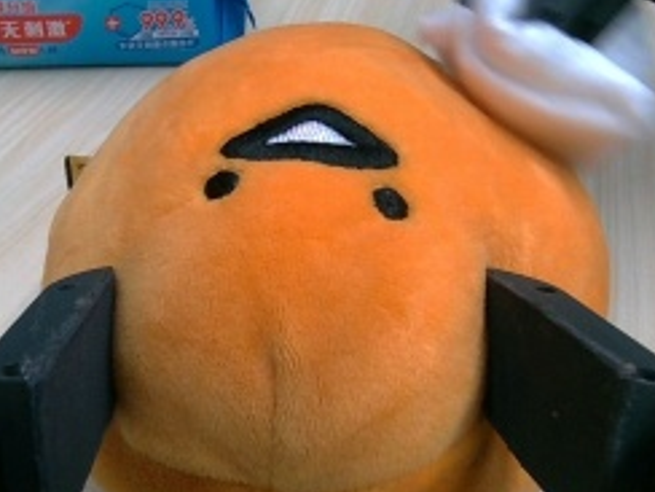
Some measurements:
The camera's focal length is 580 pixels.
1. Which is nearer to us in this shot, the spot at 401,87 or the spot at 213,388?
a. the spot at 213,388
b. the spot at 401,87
a
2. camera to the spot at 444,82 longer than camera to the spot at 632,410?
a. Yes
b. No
a
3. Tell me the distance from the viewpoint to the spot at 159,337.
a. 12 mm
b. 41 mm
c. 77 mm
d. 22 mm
c
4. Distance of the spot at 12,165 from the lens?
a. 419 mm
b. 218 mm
b
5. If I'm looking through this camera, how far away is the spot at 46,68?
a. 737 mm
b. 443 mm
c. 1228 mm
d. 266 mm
d
